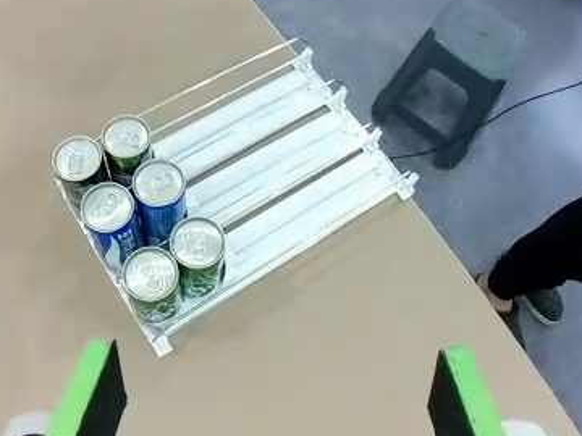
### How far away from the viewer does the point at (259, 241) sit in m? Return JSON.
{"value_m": 0.686}

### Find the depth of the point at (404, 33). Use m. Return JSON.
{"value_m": 2.015}

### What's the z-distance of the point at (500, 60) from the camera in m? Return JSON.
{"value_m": 1.489}

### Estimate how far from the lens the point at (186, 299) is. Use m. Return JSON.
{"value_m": 0.629}

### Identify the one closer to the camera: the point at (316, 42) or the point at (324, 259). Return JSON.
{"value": "point at (324, 259)"}

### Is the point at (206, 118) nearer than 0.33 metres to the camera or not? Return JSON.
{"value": false}

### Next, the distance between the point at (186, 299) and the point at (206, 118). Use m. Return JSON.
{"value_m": 0.245}

